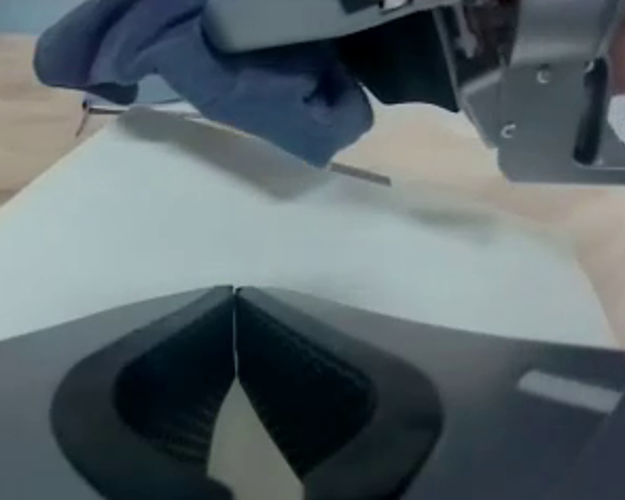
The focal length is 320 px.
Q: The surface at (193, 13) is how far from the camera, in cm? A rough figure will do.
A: roughly 10 centimetres
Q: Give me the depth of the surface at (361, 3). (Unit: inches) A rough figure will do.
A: roughly 3 inches
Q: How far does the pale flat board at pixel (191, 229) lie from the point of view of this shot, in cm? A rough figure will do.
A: roughly 14 centimetres
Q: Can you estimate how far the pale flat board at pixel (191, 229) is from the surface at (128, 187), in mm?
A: roughly 41 millimetres
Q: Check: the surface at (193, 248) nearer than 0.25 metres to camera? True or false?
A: true
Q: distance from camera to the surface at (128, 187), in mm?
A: roughly 141 millimetres
